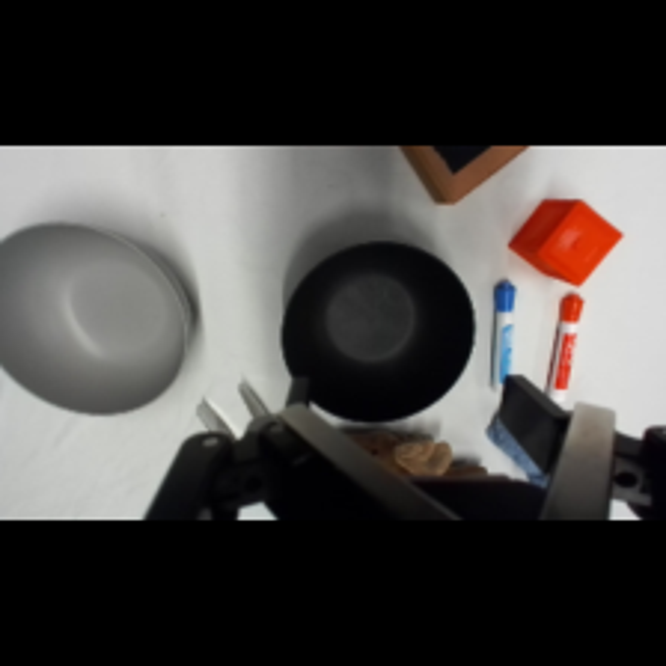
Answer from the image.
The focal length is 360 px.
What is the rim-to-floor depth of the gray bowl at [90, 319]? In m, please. 0.055 m
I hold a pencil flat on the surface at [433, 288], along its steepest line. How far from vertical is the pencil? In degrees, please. 27°
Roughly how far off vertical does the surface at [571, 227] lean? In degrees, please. 88°
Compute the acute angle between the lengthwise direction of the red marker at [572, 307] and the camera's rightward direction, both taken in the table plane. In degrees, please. 88°
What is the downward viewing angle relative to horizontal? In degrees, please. 72°
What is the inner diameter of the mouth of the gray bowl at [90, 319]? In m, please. 0.163 m
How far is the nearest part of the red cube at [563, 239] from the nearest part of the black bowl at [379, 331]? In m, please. 0.066 m
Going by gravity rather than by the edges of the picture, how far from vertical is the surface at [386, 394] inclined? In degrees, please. 25°
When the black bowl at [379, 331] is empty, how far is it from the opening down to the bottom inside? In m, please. 0.056 m
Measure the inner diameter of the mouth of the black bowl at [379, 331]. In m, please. 0.162 m
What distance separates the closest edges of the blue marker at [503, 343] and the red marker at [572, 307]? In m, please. 0.047 m
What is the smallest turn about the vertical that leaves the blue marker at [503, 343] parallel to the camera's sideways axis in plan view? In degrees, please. 84°
